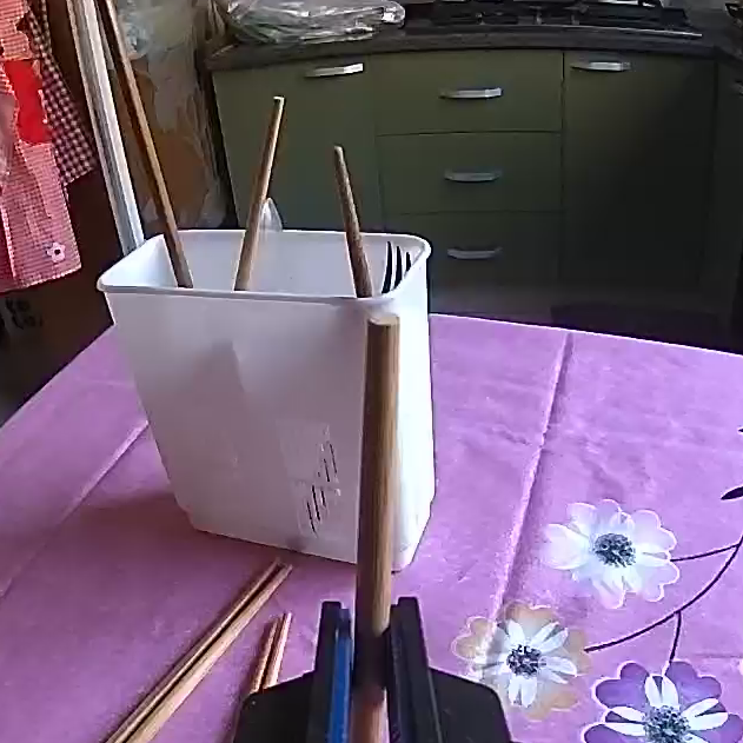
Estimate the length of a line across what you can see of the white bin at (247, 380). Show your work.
Physical size ≈ 16.0 cm
Edge pixels: (266, 234), (266, 543)
Size in the image = 543 - 234 = 309 px
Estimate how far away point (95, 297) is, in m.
1.425
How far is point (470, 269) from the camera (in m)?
1.937
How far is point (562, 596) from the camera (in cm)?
34.5
